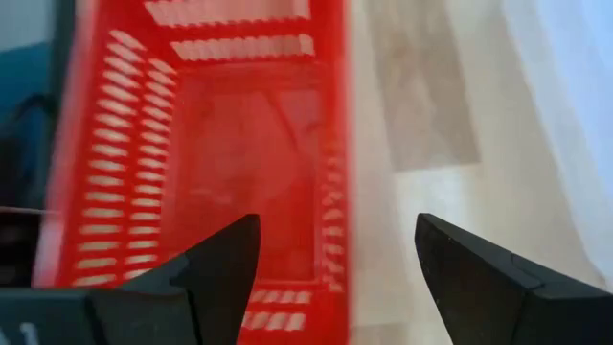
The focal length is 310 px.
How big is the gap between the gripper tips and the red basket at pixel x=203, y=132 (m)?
~0.11 m

